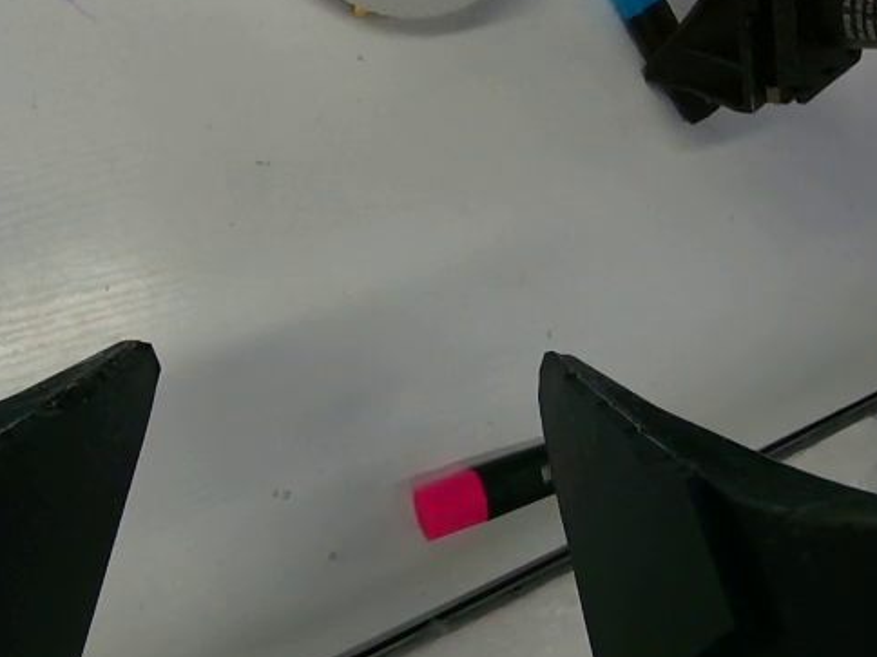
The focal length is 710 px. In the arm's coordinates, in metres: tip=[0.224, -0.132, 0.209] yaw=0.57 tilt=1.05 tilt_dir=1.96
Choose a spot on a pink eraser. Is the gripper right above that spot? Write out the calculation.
Pink eraser: pixel (450, 504)
Going straight down, the gripper lands at: (232, 371)
Offset right in the picture ≈ 0.105 m
Offset up in the picture ≈ -0.064 m
Picture right, in the arm's axes = (cos(yaw), sin(yaw)) = (cos(0.57), sin(0.57)) = (0.842, 0.540)
Picture up, in the arm's axes = (-sin(yaw), cos(yaw)) = (-0.540, 0.842)
Move = offset right × picture right + offset up × picture up = 0.105 × (0.842, 0.540) + (-0.064) × (-0.540, 0.842) = (0.123, 0.003) m
Goal = tip + move = (0.224, -0.132) + (0.123, 0.003) = (0.347, -0.129) m
Distance to move = √(0.123² + 0.003²) = 0.123 m
Lined up (within 0.02 m)? 0.123 ≥ 0.02, so no
